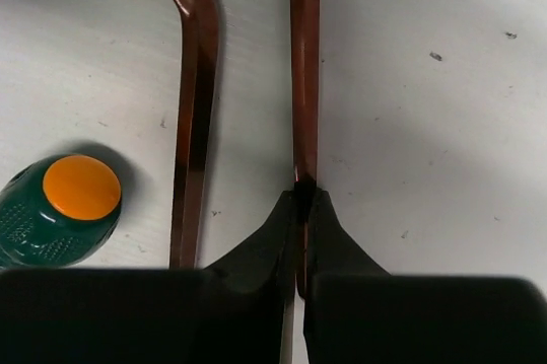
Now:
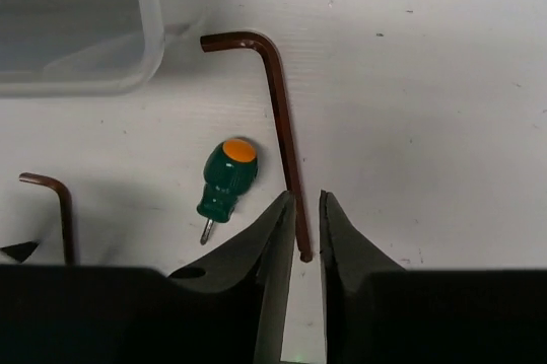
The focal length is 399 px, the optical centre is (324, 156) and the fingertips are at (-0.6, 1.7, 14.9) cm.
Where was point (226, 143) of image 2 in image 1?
[58, 165]
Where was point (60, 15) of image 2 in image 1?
out of view
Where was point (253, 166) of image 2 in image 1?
[106, 226]
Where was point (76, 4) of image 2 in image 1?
out of view
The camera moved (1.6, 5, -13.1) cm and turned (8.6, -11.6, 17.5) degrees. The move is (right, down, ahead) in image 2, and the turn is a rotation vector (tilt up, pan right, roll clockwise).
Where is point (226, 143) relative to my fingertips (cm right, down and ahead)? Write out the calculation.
In image 1: (58, 165)
Lens distortion: small
With the camera's turn undone = (58, 165) rotated by (-8.6, 11.6, -17.5) degrees = (178, 283)
Parallax in y = 283 − 143 = 140 px
Pixels from centre = 283 − 156 = 127 px
Depth = (focal length × move down − pixels from centre × move ahead) / parallax = (399 × 5 − 127 × (-13.1)) / 140 = (1995 − (-1663.7)) / 140 = 3658.7 / 140 = 26.1 cm
Right of the camera = (x − centre x) × depth / focal length = (226 − 324) × 26.1 / 399 = -6.4 cm
Down from the camera = (y − centre y) × depth / focal length = (143 − 156) × 26.1 / 399 = -0.9 cm
Offset = (right, down, depth) − fingertips = (-6.4, -0.9, 26.1) − (-0.6, 1.7, 14.9) = (-5.8, -2.6, 11.2) cm
Between the fingers? no
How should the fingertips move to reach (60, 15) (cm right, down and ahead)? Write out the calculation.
In image 1: out of view, so can't triangulate
Depth by eye ≈ 24.6 cm
Right of the camera ≈ -16.5 cm
Down from the camera ≈ -8.8 cm
Offset = (right, down, depth) − fingertips = (-16.5, -8.8, 24.6) − (-0.6, 1.7, 14.9) = (-15.9, -10.5, 9.7) cm
Between the fingers? no
